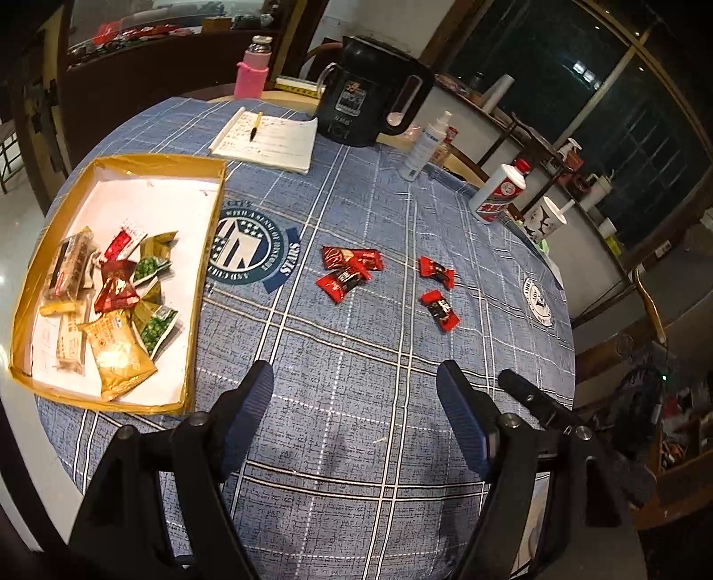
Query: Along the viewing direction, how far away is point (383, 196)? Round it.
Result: Approximately 18 inches.
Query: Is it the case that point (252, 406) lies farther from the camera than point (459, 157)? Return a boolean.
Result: false
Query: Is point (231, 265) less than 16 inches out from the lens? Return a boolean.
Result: true
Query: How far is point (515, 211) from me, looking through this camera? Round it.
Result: Estimated at 31 inches.
